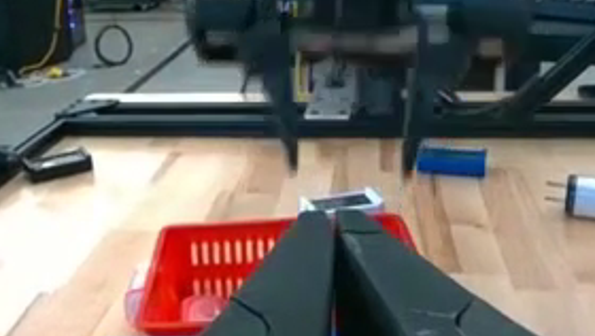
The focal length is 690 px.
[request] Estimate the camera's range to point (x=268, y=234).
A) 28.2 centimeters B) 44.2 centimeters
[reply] B
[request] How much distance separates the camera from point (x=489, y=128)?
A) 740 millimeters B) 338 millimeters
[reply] A
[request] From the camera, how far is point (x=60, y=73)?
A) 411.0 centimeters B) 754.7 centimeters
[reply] A
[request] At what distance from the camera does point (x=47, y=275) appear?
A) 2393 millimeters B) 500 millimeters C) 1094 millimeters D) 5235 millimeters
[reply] B
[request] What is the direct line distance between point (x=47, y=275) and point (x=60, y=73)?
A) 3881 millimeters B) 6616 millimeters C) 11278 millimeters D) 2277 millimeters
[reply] A
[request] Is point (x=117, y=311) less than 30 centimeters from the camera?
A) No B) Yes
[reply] A
